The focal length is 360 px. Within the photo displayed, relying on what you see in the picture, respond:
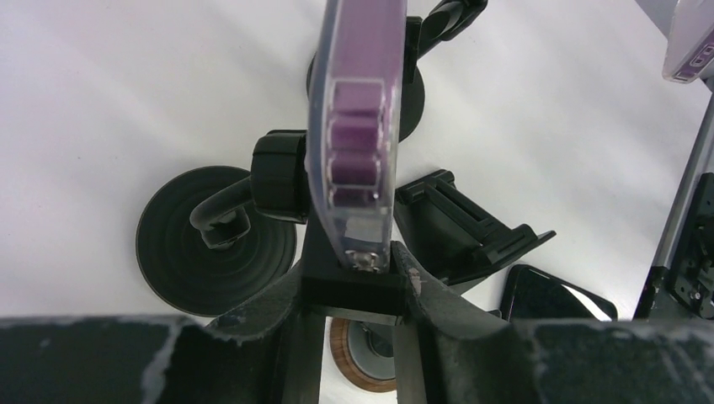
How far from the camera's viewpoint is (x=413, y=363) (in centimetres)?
7.2

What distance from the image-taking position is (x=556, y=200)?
0.404m

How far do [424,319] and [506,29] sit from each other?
43.4cm

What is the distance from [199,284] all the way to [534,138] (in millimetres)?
364

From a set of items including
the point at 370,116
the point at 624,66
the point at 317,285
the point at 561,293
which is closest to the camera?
the point at 370,116

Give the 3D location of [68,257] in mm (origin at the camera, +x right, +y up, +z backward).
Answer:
(-195, -36, -239)

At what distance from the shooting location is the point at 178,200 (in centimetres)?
25.5

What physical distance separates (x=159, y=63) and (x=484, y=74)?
1.022 ft

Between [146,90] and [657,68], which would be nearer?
[146,90]

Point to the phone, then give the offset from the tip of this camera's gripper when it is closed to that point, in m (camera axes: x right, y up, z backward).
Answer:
(358,101), offset (0.001, 0.037, 0.082)

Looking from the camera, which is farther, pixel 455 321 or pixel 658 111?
pixel 658 111

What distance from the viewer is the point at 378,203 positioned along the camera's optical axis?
76mm

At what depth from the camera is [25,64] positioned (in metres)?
0.246

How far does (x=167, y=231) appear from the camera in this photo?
24.8 cm

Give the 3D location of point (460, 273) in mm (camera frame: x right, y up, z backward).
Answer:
(84, -61, -312)

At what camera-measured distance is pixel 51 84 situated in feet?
0.819

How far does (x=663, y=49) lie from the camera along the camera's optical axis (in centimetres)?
52.3

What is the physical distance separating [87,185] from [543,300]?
15.95 inches
